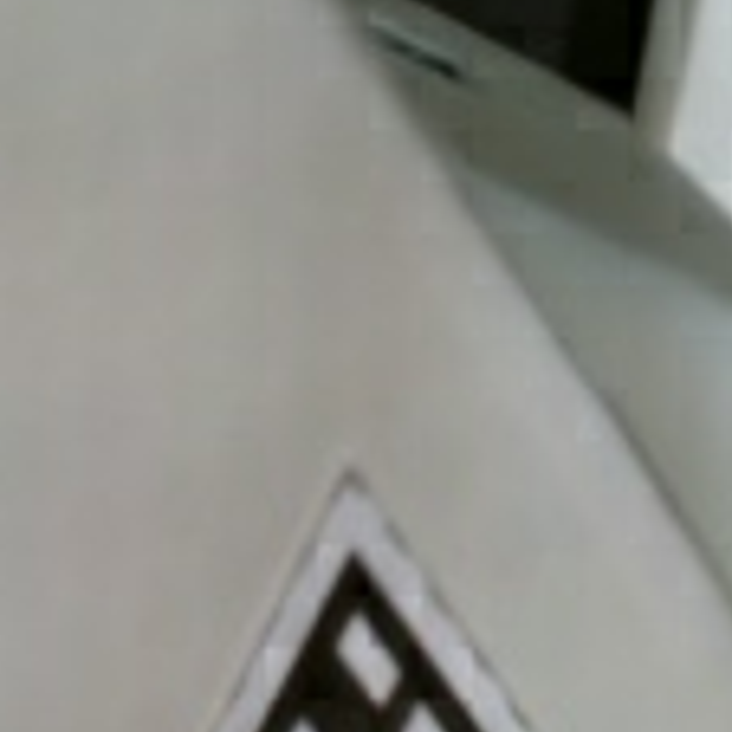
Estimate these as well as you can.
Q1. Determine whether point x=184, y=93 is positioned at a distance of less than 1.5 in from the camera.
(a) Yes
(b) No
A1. (b)

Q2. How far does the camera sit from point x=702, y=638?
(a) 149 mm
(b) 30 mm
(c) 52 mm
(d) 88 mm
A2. (d)

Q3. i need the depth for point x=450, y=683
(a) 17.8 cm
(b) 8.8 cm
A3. (b)

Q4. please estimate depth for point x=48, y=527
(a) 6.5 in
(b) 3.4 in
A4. (b)

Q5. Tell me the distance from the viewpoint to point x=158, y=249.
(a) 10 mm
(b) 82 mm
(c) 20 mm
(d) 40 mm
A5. (b)

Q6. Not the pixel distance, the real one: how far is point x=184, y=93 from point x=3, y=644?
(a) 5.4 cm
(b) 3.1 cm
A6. (b)

